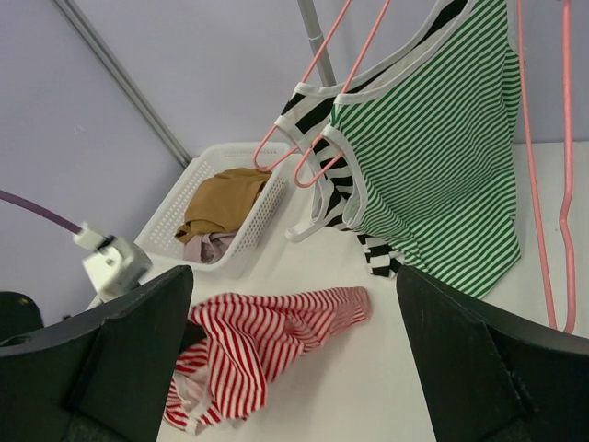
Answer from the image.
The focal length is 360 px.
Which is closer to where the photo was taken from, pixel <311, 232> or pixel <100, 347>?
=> Pixel <100, 347>
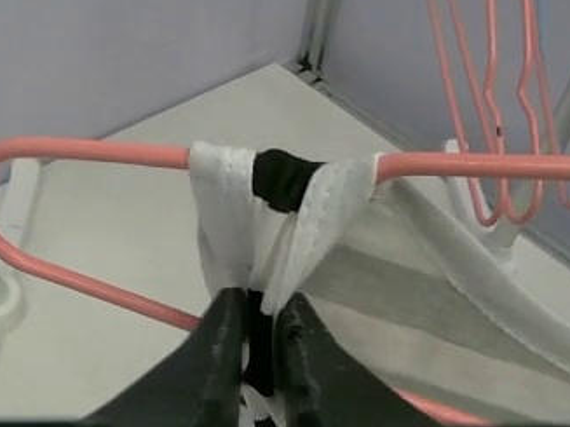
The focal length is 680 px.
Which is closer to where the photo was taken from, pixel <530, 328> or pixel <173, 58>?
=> Pixel <530, 328>
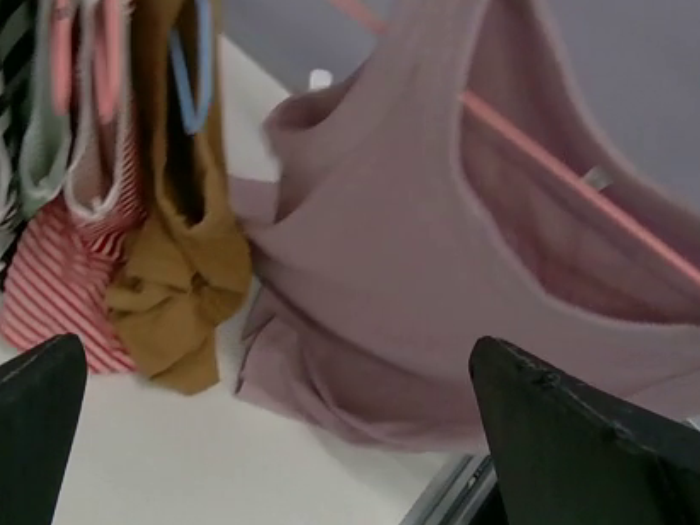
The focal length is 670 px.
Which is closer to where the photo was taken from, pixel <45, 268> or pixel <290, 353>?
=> Pixel <45, 268>
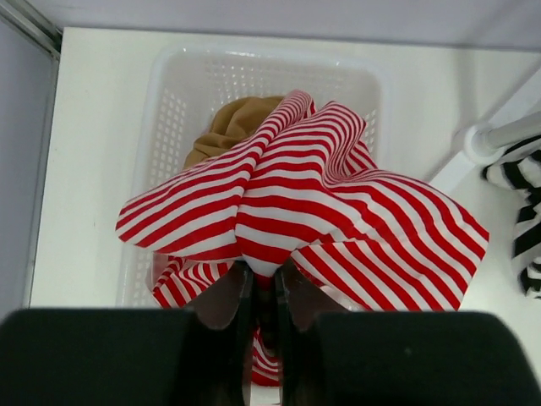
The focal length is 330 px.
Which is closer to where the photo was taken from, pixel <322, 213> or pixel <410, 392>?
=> Pixel <410, 392>
